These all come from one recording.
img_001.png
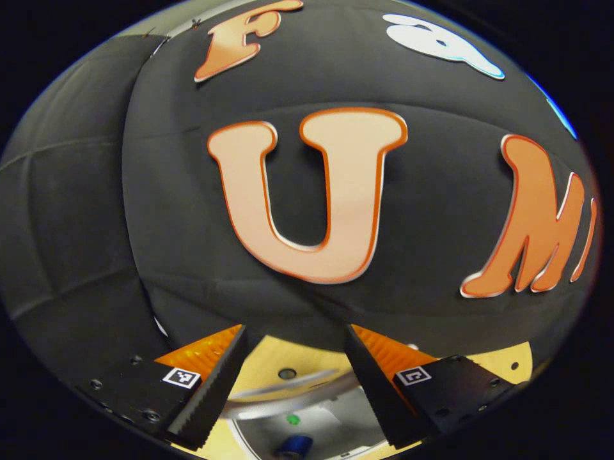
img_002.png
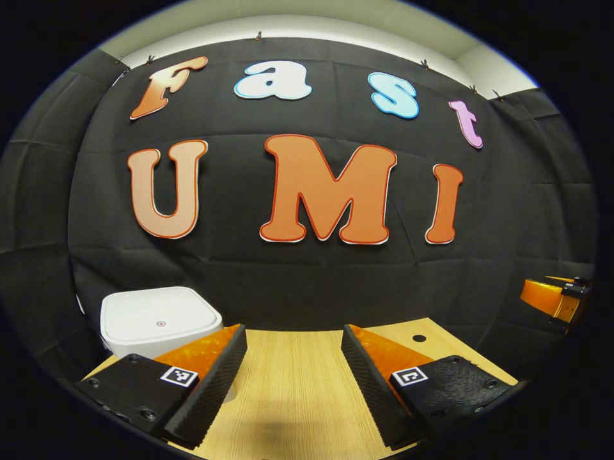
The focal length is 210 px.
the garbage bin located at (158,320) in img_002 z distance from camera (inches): 9.0
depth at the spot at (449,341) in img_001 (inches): 12.0
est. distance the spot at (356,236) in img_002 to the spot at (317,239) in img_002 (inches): 4.2
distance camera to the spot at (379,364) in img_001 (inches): 3.2
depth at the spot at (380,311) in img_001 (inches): 12.6
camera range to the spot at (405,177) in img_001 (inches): 9.0
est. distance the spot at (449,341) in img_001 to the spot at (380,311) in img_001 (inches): 8.7
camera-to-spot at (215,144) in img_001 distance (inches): 11.7
